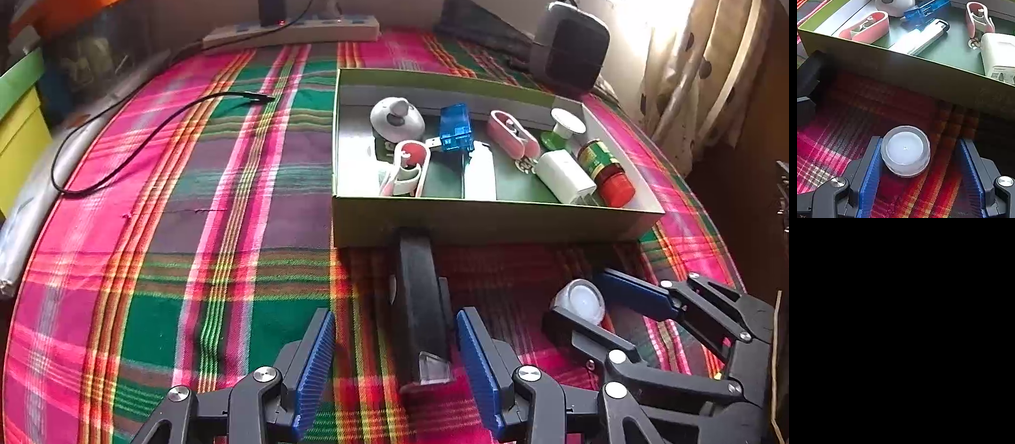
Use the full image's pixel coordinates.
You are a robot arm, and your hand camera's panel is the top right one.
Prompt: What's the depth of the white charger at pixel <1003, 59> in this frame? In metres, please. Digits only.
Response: 0.14

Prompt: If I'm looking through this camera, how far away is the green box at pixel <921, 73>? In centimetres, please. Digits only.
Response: 13

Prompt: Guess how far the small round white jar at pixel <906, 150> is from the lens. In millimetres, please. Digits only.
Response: 112

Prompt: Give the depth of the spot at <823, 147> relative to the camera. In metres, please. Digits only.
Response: 0.13

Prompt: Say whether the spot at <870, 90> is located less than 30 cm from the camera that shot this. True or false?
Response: True.

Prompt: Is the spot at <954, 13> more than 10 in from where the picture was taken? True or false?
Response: False.

